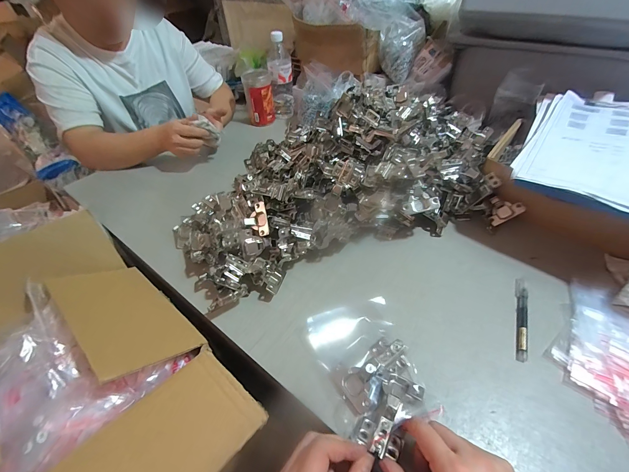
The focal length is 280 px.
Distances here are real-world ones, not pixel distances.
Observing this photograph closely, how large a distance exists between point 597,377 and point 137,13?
1.161 metres

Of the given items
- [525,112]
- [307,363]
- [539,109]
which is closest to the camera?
[307,363]

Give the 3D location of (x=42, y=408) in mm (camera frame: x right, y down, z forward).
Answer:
(-296, 188, 309)

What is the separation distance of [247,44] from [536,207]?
1.320m

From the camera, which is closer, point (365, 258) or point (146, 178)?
point (365, 258)

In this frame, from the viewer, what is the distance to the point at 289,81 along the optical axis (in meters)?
0.828

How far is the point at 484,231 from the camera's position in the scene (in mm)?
525

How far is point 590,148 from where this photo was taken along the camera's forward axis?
17.93 inches

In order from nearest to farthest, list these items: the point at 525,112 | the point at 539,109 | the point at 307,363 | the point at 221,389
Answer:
the point at 221,389 → the point at 307,363 → the point at 539,109 → the point at 525,112

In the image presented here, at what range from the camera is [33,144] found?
161.2 centimetres

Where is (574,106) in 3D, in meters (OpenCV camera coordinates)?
(0.491, -0.245, 0.538)

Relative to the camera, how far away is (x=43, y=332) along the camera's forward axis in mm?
361

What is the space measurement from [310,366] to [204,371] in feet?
0.431

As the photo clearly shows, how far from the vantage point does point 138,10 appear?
0.736 m

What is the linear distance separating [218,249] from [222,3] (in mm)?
1317

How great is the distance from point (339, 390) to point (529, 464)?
0.207m

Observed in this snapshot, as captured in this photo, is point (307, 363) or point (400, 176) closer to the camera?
point (307, 363)

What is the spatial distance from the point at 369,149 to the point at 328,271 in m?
0.254

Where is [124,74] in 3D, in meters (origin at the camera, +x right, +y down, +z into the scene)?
(-0.502, -0.426, 0.750)

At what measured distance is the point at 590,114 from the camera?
0.515 meters

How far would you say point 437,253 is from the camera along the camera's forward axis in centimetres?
50.4

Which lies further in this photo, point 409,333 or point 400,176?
point 400,176

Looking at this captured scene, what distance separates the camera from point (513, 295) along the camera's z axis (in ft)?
1.418
